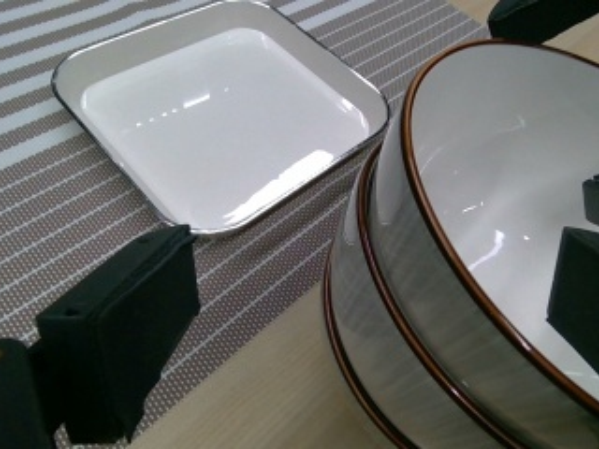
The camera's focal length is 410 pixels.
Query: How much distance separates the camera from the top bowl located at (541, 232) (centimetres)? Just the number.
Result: 14.9
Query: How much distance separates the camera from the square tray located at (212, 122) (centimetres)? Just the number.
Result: 24.9
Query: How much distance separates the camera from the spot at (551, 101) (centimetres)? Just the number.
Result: 12.9
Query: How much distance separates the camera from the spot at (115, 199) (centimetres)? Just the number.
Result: 21.8
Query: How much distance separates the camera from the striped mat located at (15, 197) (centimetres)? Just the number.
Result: 21.4
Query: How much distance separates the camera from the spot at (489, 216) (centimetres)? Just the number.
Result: 15.2
